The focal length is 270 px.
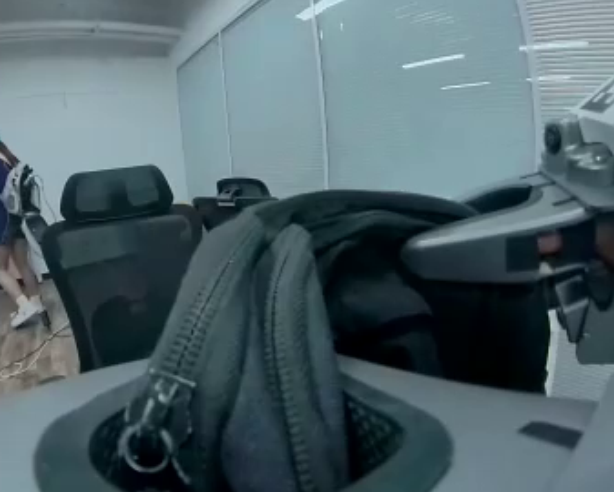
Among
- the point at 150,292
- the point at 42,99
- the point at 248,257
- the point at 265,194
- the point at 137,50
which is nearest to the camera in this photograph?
the point at 248,257

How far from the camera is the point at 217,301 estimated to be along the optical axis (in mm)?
89

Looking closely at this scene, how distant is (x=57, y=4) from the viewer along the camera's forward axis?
1.42 meters

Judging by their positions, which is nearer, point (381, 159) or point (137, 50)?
point (381, 159)

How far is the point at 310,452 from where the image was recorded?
7.9cm

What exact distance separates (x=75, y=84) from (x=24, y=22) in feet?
2.97

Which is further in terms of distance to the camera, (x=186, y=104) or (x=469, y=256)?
(x=186, y=104)

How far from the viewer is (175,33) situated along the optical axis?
226.4cm

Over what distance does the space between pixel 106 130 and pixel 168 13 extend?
160.1cm

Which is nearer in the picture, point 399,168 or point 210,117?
point 399,168

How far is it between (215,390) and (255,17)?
7.665ft

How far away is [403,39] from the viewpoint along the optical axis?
112.5 cm

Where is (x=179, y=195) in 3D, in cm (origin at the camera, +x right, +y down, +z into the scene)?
(-160.8, -63.2, 318.5)

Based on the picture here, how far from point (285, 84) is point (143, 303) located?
5.286 feet

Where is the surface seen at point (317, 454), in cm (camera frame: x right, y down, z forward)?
(0.7, 6.7, 8.0)

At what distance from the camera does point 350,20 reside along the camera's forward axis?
4.058 ft

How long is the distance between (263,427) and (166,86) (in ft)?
12.30

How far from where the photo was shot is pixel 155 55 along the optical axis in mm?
2554

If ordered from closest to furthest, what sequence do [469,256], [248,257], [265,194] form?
[248,257]
[469,256]
[265,194]

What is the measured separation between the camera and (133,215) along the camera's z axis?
74.4 cm

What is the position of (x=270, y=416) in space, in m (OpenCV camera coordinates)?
(-0.009, 0.055, 0.083)

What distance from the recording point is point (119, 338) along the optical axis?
709 mm

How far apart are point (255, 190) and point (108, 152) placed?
2478 mm
